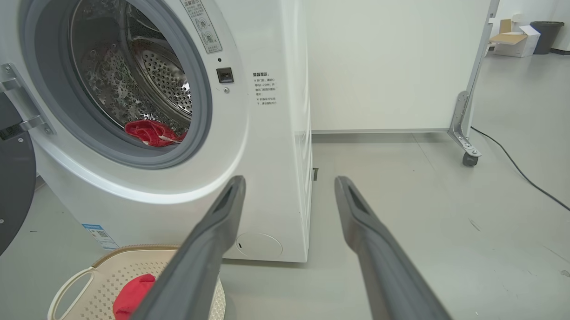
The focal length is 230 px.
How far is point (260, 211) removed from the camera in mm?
432

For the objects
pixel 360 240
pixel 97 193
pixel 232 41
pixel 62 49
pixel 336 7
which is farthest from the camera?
pixel 336 7

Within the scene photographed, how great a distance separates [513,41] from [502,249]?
272.6cm

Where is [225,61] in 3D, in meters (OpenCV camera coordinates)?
(-0.081, -0.133, 0.316)

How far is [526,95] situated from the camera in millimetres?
1326

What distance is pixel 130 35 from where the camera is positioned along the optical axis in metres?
0.653

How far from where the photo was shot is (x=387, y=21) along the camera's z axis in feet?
2.508

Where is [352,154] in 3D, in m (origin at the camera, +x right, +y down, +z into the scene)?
(0.276, -0.021, 0.939)

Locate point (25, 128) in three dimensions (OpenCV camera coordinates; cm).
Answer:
(-45.8, -5.6, 37.5)

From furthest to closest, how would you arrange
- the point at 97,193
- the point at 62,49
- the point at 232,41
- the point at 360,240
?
the point at 97,193, the point at 62,49, the point at 232,41, the point at 360,240

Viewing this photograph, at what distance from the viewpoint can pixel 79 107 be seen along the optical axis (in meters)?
0.432

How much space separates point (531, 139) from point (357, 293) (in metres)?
1.037

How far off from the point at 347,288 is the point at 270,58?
47.1 cm

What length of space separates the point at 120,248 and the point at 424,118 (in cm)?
104.8

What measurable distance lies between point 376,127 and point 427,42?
1.052 feet

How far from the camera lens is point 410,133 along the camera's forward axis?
103.7cm

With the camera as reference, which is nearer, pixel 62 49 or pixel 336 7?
pixel 62 49

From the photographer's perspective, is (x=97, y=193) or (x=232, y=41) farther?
(x=97, y=193)

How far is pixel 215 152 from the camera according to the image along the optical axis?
39.3 centimetres

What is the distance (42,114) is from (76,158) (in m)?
0.093

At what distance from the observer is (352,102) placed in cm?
90.5

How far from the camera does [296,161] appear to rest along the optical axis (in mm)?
369
